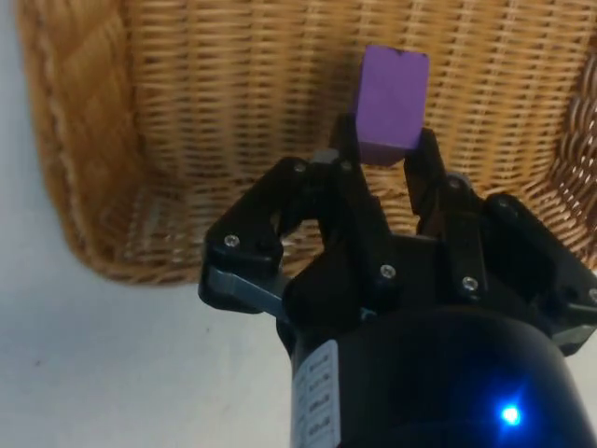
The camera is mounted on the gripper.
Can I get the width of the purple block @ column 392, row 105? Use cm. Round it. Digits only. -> 3
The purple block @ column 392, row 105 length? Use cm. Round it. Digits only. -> 5
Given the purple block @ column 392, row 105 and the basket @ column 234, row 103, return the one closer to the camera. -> purple block
